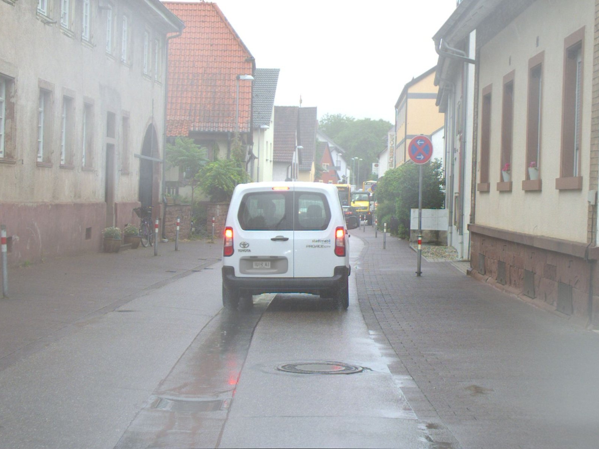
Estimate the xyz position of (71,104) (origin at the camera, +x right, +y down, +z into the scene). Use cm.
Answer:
(-486, -254, 2731)

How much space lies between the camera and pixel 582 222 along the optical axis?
1670 cm

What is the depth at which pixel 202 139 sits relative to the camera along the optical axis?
149 feet

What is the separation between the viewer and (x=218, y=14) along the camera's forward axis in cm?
5618

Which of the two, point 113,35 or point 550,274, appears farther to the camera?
point 113,35

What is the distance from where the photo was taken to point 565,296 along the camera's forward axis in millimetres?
17582

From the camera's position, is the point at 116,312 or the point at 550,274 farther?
the point at 550,274

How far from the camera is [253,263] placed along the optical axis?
17.2 meters

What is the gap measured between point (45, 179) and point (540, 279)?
10.6m

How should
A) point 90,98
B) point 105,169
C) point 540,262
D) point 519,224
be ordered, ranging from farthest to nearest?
point 105,169 → point 90,98 → point 519,224 → point 540,262

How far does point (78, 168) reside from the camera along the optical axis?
2815 cm

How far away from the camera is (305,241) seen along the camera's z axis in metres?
17.2

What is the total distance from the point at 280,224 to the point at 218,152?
35.3 m

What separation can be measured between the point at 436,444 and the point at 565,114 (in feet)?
35.8

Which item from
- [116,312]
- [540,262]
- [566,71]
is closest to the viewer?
[116,312]

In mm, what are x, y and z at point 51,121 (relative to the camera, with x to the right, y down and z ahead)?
(-5144, -2130, 26584)

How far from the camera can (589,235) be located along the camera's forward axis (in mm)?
16199

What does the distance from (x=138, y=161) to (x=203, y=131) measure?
16.2 metres

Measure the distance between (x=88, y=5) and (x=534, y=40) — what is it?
11841 millimetres

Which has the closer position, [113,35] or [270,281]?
[270,281]

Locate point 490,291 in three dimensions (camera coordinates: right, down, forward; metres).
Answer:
(3.26, 1.14, 21.96)

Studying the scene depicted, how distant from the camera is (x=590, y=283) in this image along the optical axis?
1598 centimetres

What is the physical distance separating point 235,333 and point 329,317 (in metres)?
1.29
